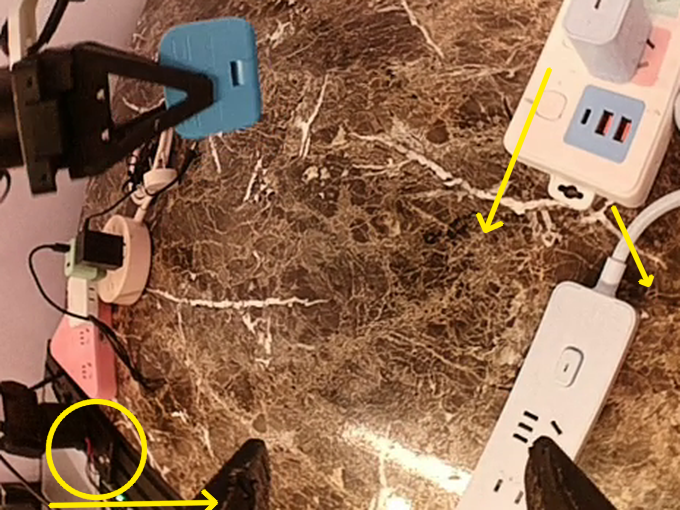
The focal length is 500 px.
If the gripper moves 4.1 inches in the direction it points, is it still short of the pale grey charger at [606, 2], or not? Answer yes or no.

Yes.

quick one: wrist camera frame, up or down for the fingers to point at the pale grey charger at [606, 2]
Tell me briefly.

Direction: up.

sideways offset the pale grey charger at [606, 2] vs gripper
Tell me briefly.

Estimate: 3.6 inches right.

